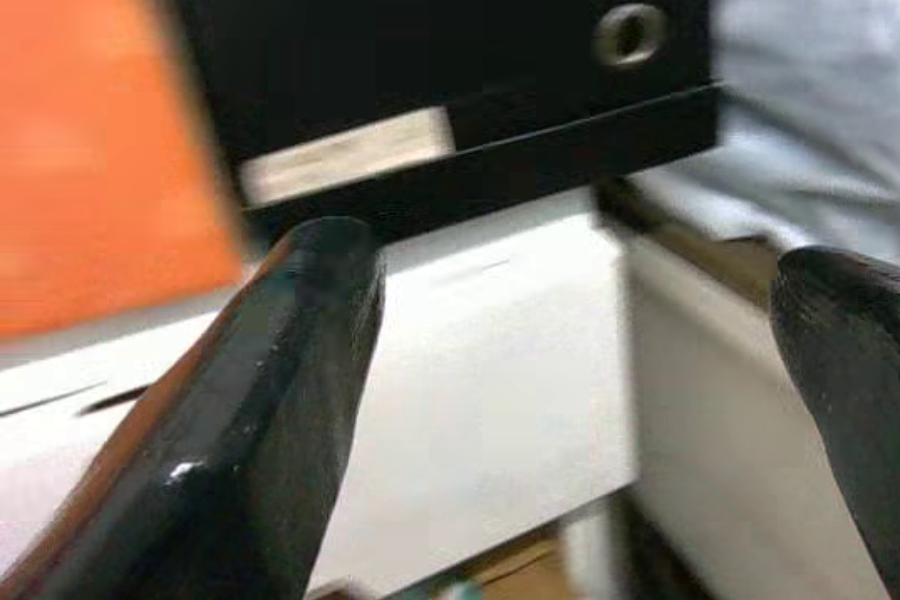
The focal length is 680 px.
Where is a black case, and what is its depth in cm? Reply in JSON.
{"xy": [332, 20], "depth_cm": 22.9}
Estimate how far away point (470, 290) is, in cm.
29.7
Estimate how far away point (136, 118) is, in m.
0.229
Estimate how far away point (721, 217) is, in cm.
37.1
